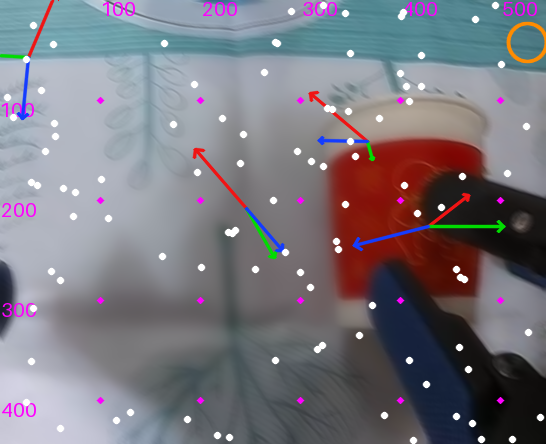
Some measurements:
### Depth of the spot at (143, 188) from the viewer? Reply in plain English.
The z-distance from the camera to the spot at (143, 188) is 19.7 cm.

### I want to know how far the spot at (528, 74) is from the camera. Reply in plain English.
The camera depth at the spot at (528, 74) is 26.9 cm.

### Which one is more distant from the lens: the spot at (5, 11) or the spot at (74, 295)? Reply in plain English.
Looking at the spot at (5, 11) and the spot at (74, 295), the one further back is the spot at (5, 11).

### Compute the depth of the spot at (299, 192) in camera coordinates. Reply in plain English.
The estimated depth of the spot at (299, 192) from the camera is 21.1 cm.

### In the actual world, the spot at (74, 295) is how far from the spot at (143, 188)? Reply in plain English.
Measured point to point, the spot at (74, 295) and the spot at (143, 188) are 5.4 cm apart.

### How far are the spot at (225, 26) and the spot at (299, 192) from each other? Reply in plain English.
The distance separating the spot at (225, 26) and the spot at (299, 192) is roughly 9.7 cm.

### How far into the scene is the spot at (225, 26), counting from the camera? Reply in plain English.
The camera's distance to the spot at (225, 26) comes out to 23.3 cm.

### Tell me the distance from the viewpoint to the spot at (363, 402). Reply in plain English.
The spot at (363, 402) has a depth from the camera of 18.7 cm.

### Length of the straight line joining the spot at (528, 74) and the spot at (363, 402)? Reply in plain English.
The spot at (528, 74) and the spot at (363, 402) sit about 22.1 cm from each other.

